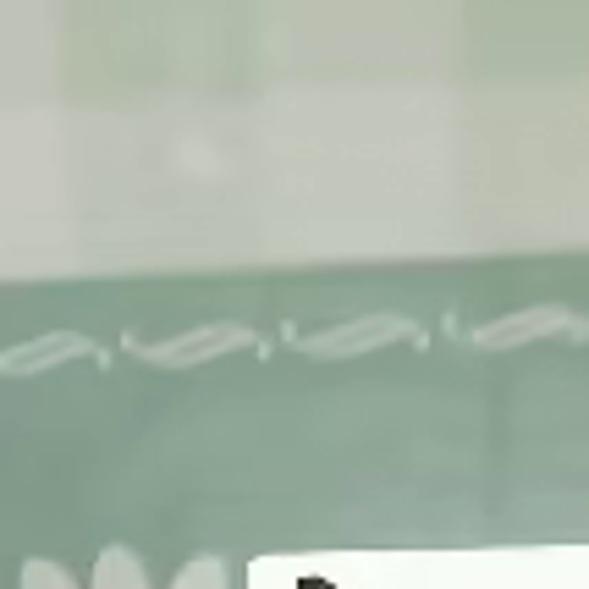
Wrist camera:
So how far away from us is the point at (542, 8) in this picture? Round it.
29 centimetres.

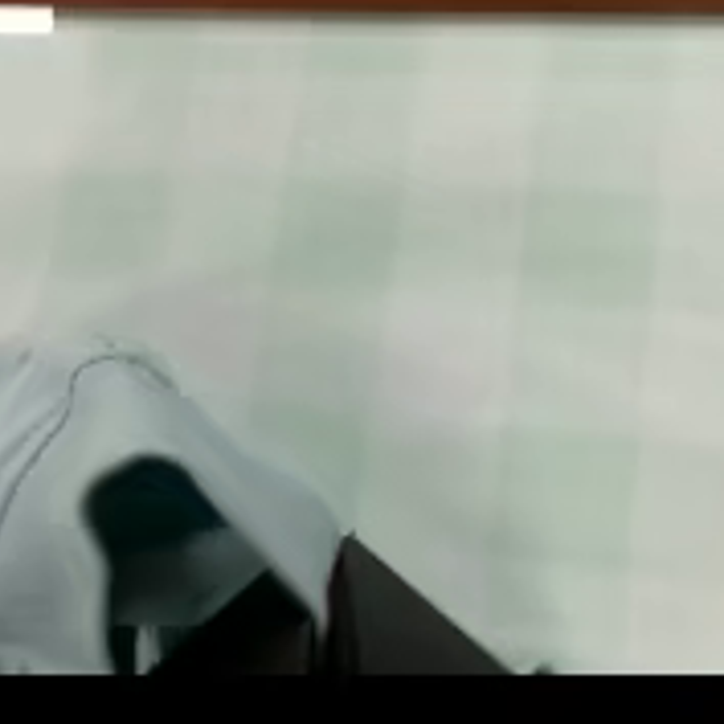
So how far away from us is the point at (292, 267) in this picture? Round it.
30 centimetres.

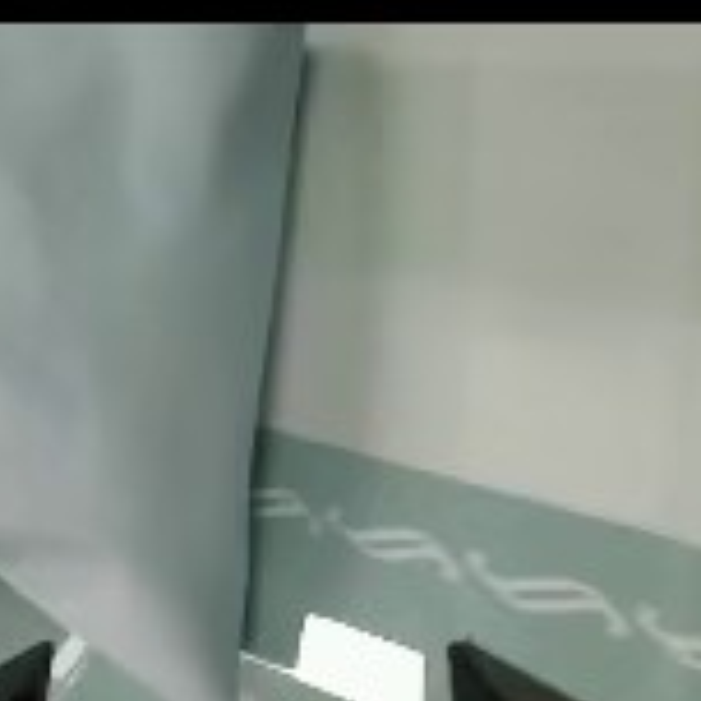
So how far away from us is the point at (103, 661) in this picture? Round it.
30 centimetres.

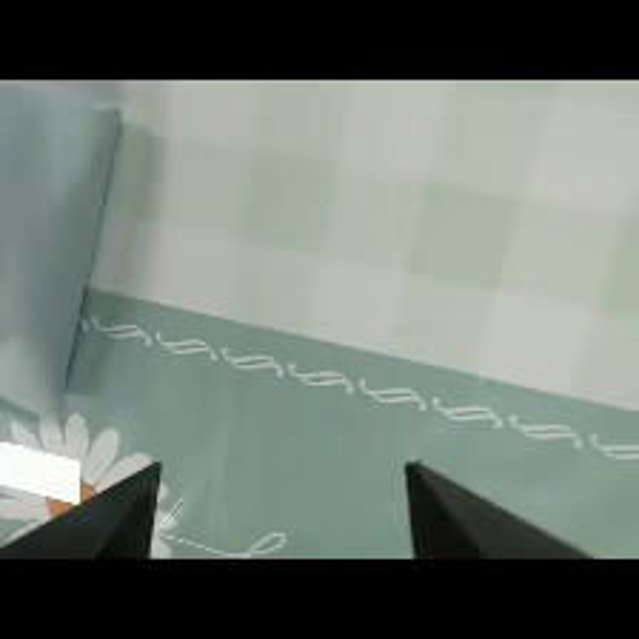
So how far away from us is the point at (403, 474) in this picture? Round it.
33 centimetres.

